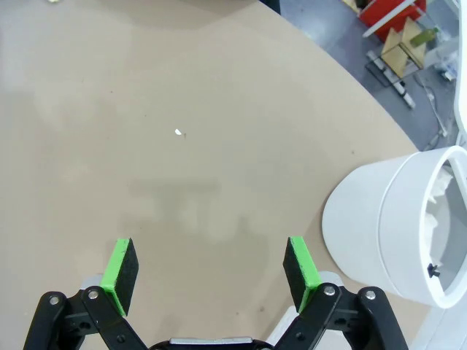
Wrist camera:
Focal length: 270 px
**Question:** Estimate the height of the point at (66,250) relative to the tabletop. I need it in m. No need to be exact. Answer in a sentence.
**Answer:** It's 0.00 meters up.

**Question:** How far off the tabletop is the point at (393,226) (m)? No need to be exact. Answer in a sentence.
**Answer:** It's 0.11 meters up.

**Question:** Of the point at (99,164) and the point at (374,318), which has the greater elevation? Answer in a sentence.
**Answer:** The point at (374,318) is higher.

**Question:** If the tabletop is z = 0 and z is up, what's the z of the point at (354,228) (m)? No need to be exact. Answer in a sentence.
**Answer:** Its height is 0.06 meters.

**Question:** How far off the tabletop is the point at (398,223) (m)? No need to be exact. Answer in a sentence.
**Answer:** Its height is 0.11 meters.

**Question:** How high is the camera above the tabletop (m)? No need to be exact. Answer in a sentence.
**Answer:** It's 0.25 meters up.

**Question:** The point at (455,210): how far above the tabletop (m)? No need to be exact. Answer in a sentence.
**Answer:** It's 0.10 meters up.

